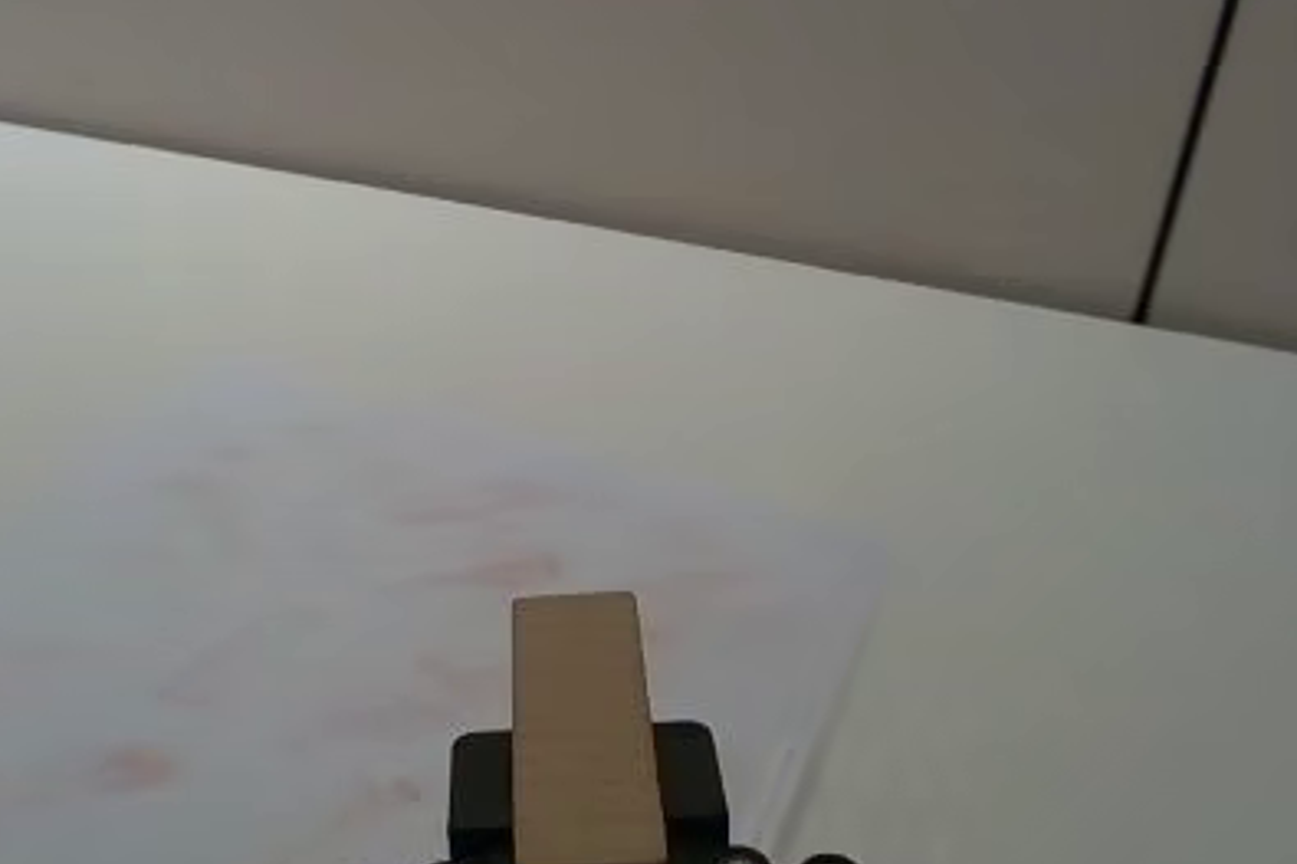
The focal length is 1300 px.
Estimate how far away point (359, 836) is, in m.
0.255
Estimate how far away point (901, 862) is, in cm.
25.1
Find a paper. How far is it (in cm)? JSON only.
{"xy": [93, 730], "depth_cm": 27.7}
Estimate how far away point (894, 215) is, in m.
0.449
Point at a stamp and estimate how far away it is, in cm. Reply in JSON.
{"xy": [586, 760], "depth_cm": 16.1}
